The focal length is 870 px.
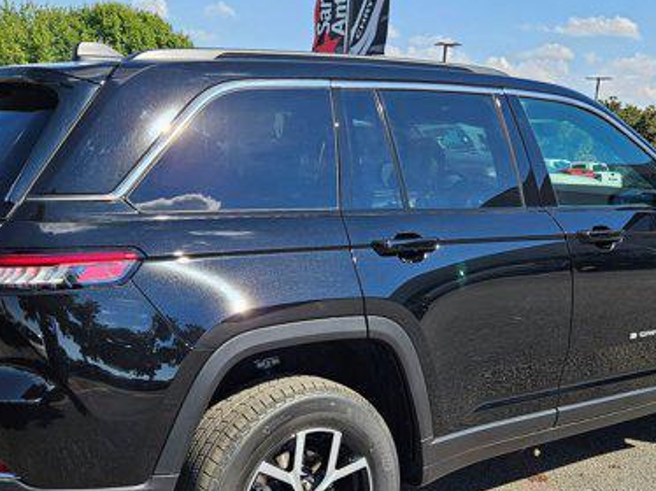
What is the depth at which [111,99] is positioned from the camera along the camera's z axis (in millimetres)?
2648

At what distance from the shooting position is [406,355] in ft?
9.80

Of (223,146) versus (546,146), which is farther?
(546,146)

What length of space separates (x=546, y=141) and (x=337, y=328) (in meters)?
1.43

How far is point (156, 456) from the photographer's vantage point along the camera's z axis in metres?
2.54

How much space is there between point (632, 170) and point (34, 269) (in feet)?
9.05

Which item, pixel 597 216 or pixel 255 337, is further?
pixel 597 216

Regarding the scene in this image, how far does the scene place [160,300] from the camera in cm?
249

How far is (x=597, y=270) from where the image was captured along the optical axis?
3589 millimetres

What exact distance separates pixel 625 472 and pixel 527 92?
1.99 meters

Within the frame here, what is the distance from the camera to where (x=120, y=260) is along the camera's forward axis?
2471 millimetres

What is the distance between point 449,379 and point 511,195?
80 cm

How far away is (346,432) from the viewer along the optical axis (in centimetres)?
287

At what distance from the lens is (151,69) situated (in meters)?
2.75

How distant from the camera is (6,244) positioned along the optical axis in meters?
2.41

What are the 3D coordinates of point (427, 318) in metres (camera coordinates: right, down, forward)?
(0.35, 0.26, 3.04)

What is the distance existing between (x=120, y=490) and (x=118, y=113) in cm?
111

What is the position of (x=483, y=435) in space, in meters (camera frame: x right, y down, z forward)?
(0.60, 0.74, 3.33)

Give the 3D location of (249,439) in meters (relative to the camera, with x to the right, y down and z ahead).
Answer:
(-0.24, 0.59, 2.62)

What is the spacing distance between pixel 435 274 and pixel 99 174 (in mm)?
1200

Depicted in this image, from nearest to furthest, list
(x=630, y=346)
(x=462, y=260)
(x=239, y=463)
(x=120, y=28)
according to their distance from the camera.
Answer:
(x=239, y=463) < (x=462, y=260) < (x=630, y=346) < (x=120, y=28)

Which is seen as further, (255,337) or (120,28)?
(120,28)

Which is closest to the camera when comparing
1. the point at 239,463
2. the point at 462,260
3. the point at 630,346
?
the point at 239,463
